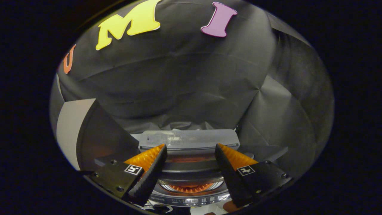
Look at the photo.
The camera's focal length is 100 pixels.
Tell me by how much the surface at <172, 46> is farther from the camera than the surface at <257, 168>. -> 8.2 in.
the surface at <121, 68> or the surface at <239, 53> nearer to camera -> The surface at <121, 68>.
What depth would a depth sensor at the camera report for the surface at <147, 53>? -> 10.2 in.
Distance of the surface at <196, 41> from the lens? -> 10.5 in.
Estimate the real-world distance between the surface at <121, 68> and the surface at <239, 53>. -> 19.9 in.
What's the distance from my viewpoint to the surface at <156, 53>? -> 10.7 in.
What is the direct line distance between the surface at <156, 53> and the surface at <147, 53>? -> 1.4 in.
